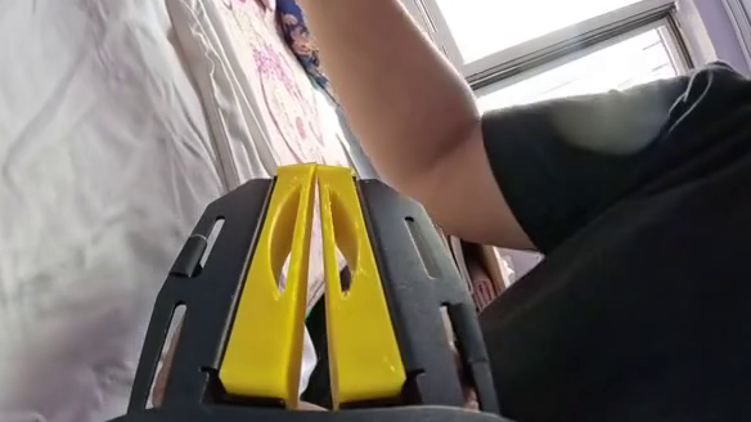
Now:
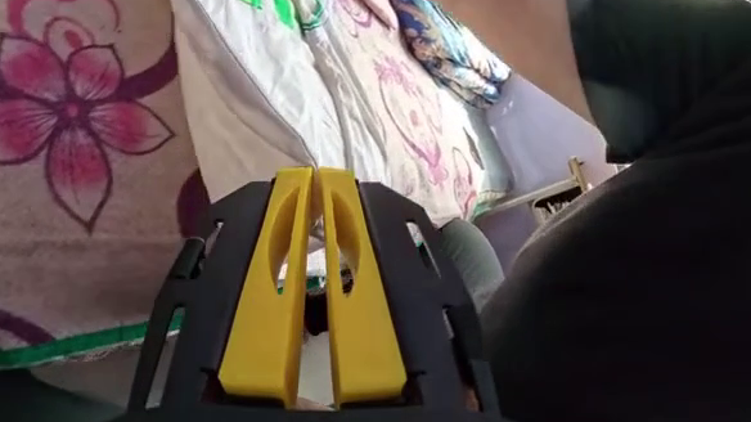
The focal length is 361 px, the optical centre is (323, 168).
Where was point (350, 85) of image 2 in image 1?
[229, 75]
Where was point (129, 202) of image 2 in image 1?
out of view
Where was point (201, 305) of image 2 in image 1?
on the gripper
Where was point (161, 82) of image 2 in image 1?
out of view
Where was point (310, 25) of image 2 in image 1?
out of view
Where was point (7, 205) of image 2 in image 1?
out of view
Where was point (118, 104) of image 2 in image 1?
out of view
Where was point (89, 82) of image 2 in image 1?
out of view
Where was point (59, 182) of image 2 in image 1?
out of view
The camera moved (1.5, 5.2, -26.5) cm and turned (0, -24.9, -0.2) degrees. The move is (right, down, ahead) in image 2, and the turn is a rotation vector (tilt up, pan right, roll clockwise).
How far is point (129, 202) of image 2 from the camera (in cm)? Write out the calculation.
Match in image 1: out of view, so can't triangulate
Depth by eye: about 25.3 cm
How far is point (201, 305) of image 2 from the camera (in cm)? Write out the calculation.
Match in image 1: it moves with the camera, so can't triangulate
Depth by eye: about 7.5 cm
